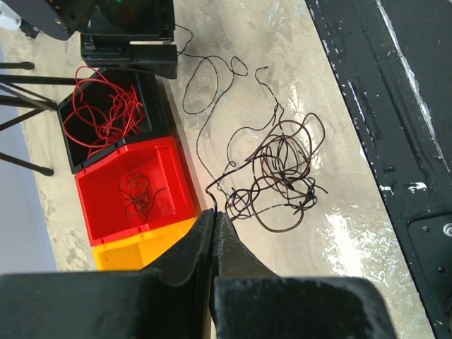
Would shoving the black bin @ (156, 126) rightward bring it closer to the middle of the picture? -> Yes.
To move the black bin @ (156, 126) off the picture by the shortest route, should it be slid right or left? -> Left.
